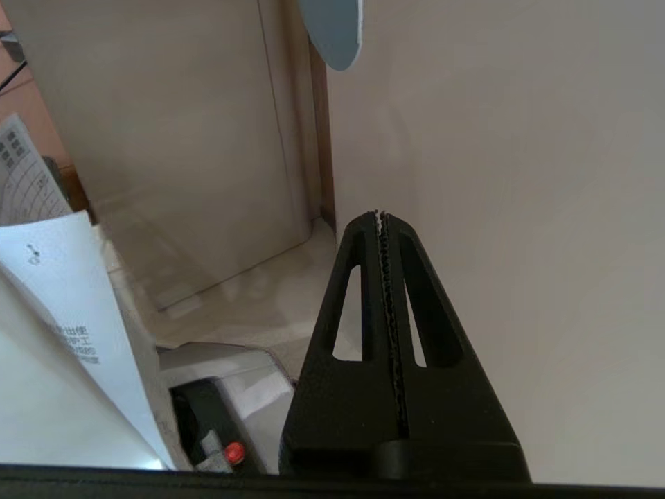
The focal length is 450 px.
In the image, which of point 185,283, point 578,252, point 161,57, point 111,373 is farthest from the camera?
point 185,283

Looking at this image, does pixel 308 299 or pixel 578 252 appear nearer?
pixel 578 252

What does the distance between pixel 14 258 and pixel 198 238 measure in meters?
0.835

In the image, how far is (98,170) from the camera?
801mm

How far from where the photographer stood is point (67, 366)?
0.246 metres

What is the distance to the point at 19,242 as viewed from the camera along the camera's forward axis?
0.675ft

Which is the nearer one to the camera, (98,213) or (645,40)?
(645,40)

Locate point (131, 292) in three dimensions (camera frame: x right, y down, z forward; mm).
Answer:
(-513, 107, 1138)

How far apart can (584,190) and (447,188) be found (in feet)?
0.490

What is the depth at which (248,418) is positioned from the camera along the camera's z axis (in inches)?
28.29

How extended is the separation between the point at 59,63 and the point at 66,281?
620mm

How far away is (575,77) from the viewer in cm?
31.0

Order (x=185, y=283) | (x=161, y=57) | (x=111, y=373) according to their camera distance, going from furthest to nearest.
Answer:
1. (x=185, y=283)
2. (x=161, y=57)
3. (x=111, y=373)

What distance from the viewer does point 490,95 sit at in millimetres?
372

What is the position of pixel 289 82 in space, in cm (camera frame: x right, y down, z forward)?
(-9.1, -34.8, 93.2)

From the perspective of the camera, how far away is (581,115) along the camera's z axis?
32.1 cm

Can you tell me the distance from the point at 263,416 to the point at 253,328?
1.236 feet

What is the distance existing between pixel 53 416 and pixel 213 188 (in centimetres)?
76.4

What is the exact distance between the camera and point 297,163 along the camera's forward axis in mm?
1072

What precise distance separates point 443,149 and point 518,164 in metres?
0.084

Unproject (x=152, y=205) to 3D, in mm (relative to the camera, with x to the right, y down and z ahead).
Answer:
(-369, -90, 909)

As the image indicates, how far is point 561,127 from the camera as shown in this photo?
1.113ft

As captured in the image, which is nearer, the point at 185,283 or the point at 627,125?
the point at 627,125
